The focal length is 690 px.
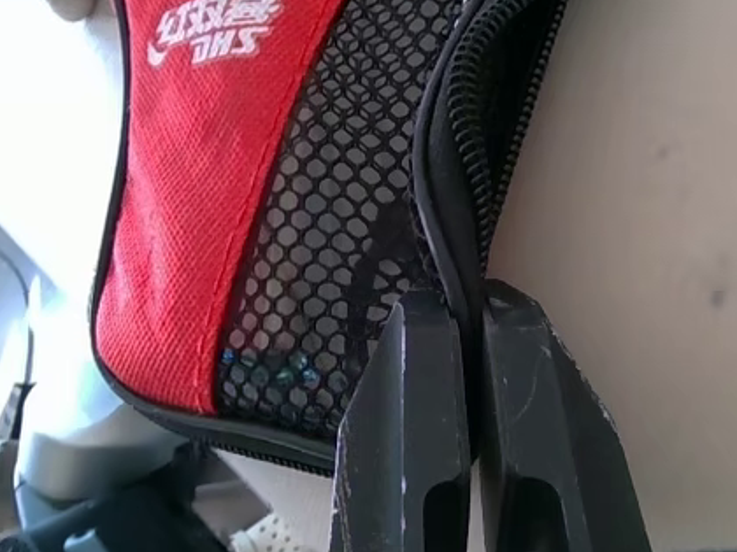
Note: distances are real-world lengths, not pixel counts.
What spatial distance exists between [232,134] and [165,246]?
0.081 feet

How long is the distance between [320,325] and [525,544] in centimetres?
5.1

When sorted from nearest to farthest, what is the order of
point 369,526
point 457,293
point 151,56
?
point 369,526, point 457,293, point 151,56

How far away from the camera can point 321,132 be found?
0.124 metres

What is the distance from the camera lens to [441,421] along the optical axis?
84 millimetres

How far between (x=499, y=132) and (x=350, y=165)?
0.087ft

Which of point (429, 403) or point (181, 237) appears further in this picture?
point (181, 237)

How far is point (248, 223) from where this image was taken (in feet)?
0.409

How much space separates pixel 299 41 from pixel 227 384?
65 mm

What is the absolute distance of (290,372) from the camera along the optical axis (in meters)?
0.119

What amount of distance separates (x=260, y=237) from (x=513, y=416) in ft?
0.192

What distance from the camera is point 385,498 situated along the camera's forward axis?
7.6 cm

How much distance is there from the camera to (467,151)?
4.24 inches

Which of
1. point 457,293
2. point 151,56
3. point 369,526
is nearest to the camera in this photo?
point 369,526

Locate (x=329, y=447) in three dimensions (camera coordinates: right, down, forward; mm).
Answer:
(-7, 29, 116)

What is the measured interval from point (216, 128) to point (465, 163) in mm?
52

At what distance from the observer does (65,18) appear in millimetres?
236

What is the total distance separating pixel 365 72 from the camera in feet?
0.408

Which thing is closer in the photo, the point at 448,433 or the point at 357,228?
the point at 448,433

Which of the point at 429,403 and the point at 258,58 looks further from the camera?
the point at 258,58

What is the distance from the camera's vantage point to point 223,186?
0.128 m

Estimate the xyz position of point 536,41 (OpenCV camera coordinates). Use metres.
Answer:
(0.028, -0.039, 0.113)

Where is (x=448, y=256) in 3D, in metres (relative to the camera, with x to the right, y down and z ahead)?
(0.012, -0.003, 0.105)
